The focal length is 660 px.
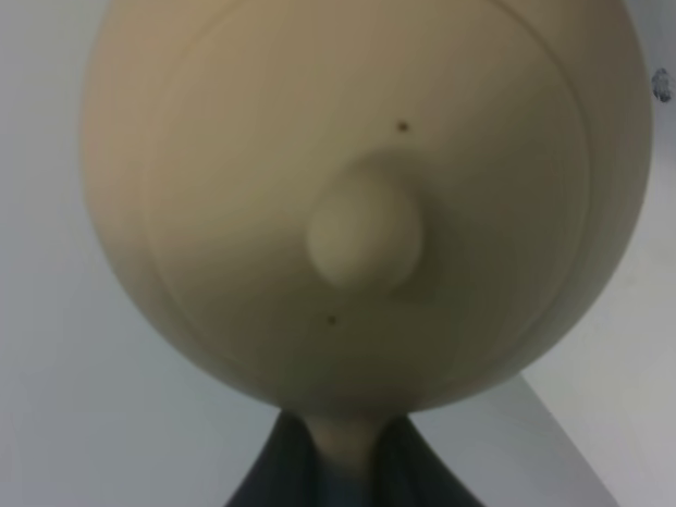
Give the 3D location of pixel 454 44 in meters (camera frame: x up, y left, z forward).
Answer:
(0.024, -0.013, 0.076)

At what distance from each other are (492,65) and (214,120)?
3.4 centimetres

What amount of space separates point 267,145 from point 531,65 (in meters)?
0.033

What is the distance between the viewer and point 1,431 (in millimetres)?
265

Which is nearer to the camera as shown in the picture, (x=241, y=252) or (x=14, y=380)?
(x=241, y=252)

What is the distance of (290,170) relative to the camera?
0.081 metres

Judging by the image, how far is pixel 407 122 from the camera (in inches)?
3.07

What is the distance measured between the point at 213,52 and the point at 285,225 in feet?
0.073

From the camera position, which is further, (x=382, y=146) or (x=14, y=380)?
(x=14, y=380)

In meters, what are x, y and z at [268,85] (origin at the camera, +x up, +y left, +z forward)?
(0.020, 0.008, 0.078)

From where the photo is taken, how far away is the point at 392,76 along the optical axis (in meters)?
0.076

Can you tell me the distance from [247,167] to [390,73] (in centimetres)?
2.1

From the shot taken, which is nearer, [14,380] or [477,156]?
[477,156]

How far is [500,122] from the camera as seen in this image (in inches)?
3.14

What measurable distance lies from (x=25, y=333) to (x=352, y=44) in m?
0.224

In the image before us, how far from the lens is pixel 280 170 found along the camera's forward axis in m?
0.081

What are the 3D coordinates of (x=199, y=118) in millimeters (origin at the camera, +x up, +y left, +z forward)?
(17, 17, 81)

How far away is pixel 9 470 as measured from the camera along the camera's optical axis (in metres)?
0.266

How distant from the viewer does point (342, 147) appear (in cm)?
7.9

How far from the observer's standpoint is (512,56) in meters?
0.078
